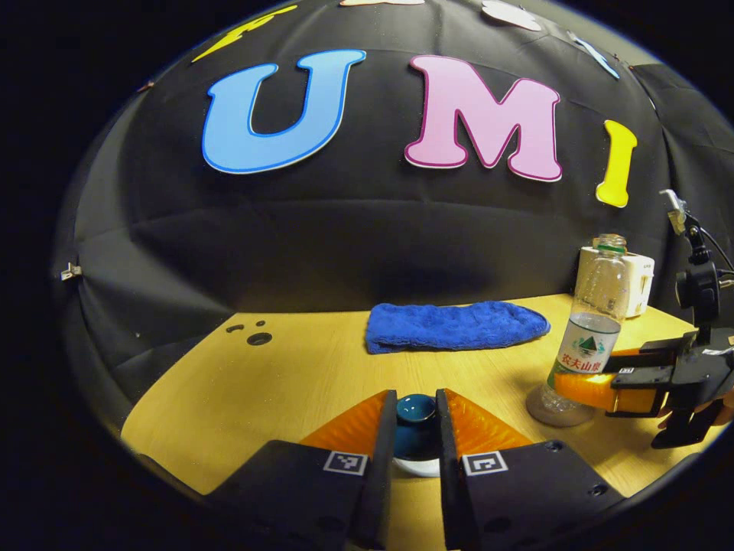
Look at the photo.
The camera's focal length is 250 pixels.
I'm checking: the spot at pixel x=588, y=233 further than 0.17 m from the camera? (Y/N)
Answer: Y
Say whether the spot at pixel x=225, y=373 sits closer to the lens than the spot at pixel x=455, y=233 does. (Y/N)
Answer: Y
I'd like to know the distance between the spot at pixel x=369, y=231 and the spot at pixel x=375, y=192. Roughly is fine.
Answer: about 0.08 m
